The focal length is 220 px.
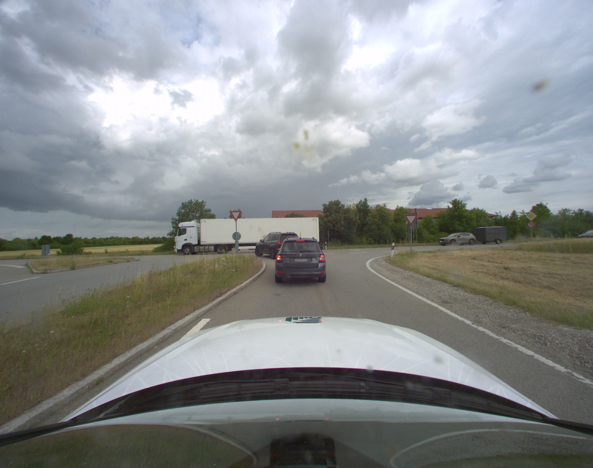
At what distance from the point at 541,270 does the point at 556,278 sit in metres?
1.36

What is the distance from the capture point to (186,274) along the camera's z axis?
8074 millimetres

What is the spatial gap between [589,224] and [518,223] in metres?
15.0

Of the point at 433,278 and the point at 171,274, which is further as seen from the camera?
the point at 171,274

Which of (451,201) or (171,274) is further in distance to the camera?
(451,201)

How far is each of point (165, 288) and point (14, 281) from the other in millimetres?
8397

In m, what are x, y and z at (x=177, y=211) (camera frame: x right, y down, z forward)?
(-19.47, -3.35, 35.16)

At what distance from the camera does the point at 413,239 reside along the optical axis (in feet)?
132

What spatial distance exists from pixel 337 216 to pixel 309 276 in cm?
3196

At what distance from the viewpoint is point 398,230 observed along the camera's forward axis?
1545 inches

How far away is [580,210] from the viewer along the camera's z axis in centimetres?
4572

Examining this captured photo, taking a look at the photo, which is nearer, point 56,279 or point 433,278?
point 433,278

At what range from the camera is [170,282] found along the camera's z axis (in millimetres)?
6575

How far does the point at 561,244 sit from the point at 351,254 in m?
13.5

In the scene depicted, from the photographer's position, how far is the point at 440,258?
42.6ft

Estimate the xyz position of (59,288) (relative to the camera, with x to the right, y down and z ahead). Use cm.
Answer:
(-790, 182, 727)

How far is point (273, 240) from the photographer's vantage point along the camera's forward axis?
22.2 feet

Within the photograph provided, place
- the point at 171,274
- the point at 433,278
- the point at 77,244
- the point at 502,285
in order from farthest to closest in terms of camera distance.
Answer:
the point at 77,244 > the point at 171,274 > the point at 433,278 > the point at 502,285

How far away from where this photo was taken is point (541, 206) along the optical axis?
50.4 m

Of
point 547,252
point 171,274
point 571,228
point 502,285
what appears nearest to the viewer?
point 502,285

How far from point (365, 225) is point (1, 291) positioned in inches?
1793

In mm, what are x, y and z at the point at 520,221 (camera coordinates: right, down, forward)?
(43852, -2157, 44258)

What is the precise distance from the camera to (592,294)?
546 cm
